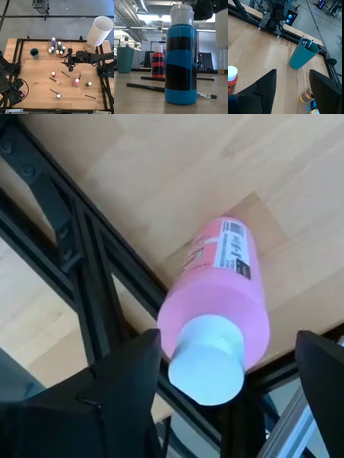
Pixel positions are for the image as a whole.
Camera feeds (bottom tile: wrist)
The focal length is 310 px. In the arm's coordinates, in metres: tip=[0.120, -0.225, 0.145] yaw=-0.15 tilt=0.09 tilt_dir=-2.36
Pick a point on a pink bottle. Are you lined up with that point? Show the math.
Pink bottle: pixel (216, 305)
Going straight down, the gripper lands at: (227, 342)
Error right in the image ≈ -0.005 m
Error up in the image ≈ 0.004 m
Image right, in the arm's axes = (cos(yaw), sin(yaw)) = (cos(-0.15), sin(-0.15)) = (0.989, -0.149)
Image up, in the arm's axes = (-sin(yaw), cos(yaw)) = (0.149, 0.989)
Move = error right · image right + error up · image up = -0.005 · (0.989, -0.149) + 0.004 · (0.149, 0.989) = (-0.004, 0.005) m
Goal = tip + move = (0.120, -0.225) + (-0.004, 0.005) = (0.116, -0.220) m
Distance to move = √((-0.004)² + 0.005²) = 0.006 m
Lined up (within 0.02 m)? 0.006 < 0.02, so yes
